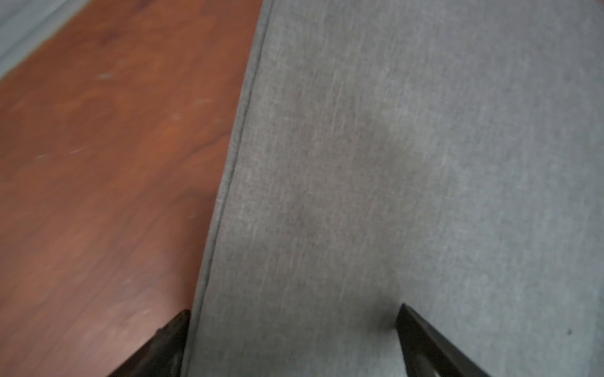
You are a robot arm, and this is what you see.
Depth estimate for the spot at pixel (113,249), please. (in millimetres) The distance from the camera to the spot at pixel (113,249) is 102 mm.
The spot at pixel (113,249) to the spot at pixel (476,226), how far? (in millimetres) The spot at pixel (113,249) and the spot at pixel (476,226) sit about 171 mm from each other.
Estimate the real-world distance between the spot at pixel (191,193) and the spot at pixel (58,79). (in millimetres) The distance separating the spot at pixel (191,193) and the spot at pixel (58,79) is roughly 75 mm.
What's the range from the camera to the spot at pixel (289,348)? (in millimetres) The camera is separated from the spot at pixel (289,348) by 93 mm.
